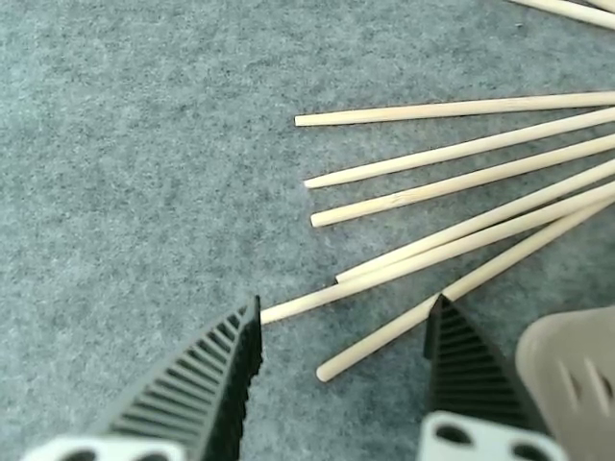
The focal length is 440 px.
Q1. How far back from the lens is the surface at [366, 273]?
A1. 155 millimeters from the camera.

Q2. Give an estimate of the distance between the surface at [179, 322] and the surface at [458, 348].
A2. Looks like 94 millimeters.

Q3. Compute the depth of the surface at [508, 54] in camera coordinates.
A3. Maybe 175 millimeters.

